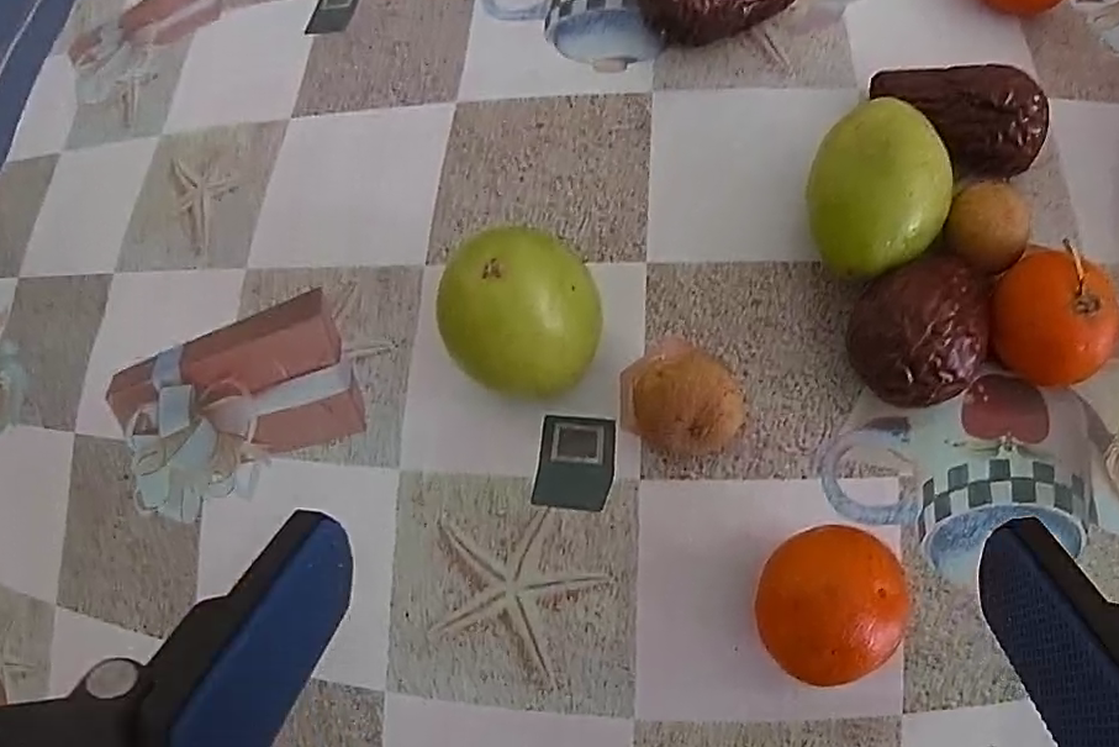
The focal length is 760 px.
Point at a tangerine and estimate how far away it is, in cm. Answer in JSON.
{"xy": [1054, 309], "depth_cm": 16.9}
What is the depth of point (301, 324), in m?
0.214
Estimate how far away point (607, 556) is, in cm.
18.2
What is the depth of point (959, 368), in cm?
16.7
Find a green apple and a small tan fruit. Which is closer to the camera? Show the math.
Green apple: at (520, 314), depth: about 16.2 cm
Small tan fruit: at (986, 231), depth: about 18.6 cm
Comparison: 16.2 < 18.6
Closer to the camera: green apple
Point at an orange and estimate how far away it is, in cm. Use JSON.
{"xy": [834, 582], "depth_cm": 14.6}
